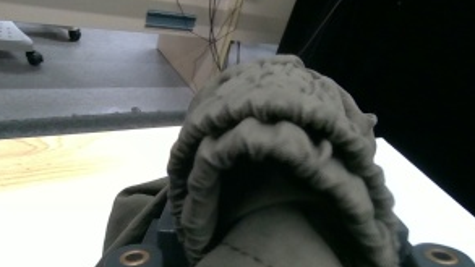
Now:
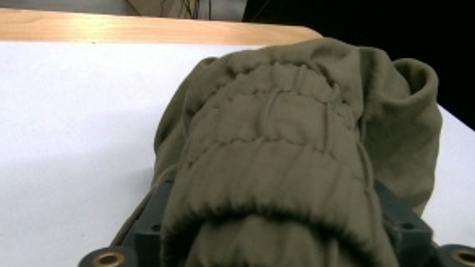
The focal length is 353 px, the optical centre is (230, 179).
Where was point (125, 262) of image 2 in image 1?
on the gripper
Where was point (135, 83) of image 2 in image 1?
hidden
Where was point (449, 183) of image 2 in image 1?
out of view
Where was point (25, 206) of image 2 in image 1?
out of view
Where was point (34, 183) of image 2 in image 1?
out of view
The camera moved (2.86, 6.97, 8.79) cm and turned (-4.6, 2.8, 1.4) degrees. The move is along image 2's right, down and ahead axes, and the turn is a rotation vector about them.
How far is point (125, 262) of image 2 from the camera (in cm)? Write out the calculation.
In image 1: it moves with the camera, so can't triangulate
Depth ~ 7.0 cm
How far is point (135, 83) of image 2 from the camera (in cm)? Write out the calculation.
In image 1: hidden, so can't triangulate
Depth ~ 26.8 cm
